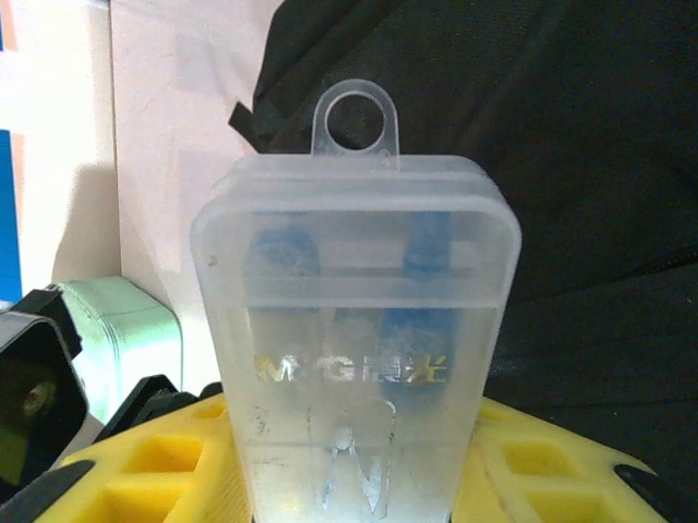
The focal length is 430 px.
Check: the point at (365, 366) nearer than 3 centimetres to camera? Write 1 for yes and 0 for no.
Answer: 0
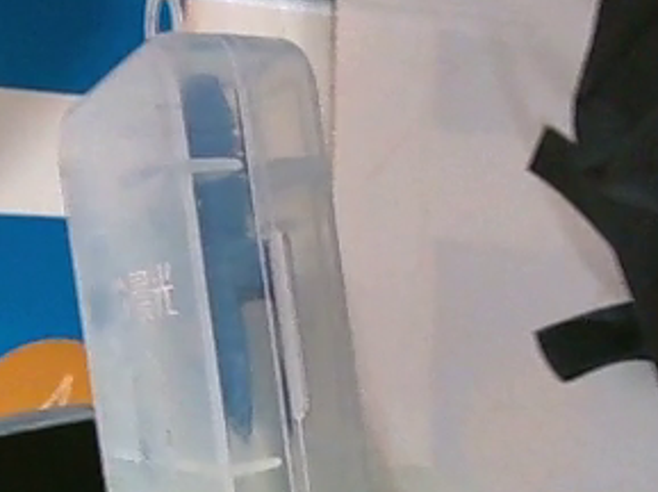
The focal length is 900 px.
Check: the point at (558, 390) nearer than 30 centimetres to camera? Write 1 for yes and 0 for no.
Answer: 0
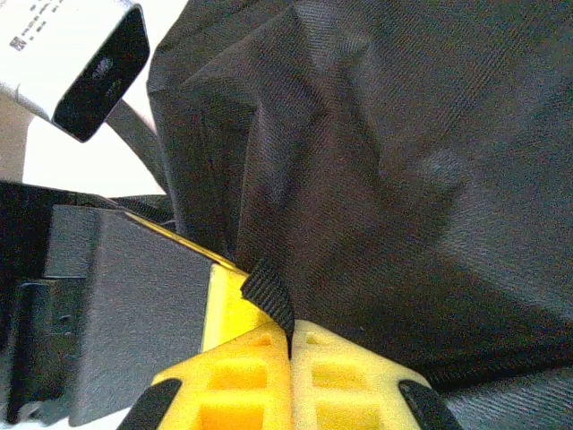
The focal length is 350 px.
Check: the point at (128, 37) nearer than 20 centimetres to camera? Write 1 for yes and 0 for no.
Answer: 1
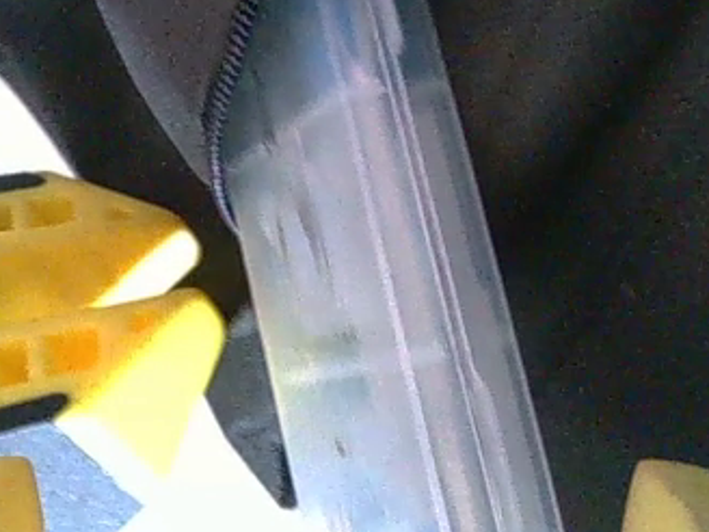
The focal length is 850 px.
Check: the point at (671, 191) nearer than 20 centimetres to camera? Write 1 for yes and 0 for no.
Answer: 1
